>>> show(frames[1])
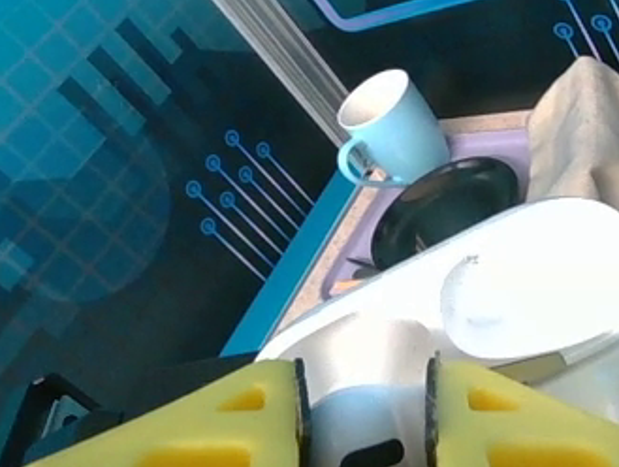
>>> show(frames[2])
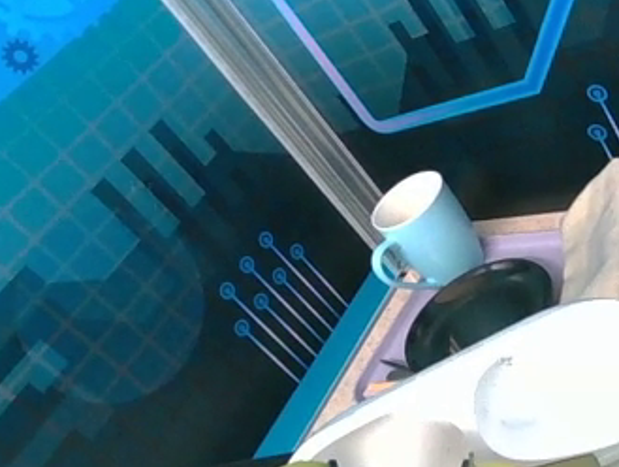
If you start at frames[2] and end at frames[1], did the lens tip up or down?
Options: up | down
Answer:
down
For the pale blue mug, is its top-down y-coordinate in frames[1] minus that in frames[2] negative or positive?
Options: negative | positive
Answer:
negative
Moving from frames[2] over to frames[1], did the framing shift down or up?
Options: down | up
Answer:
down
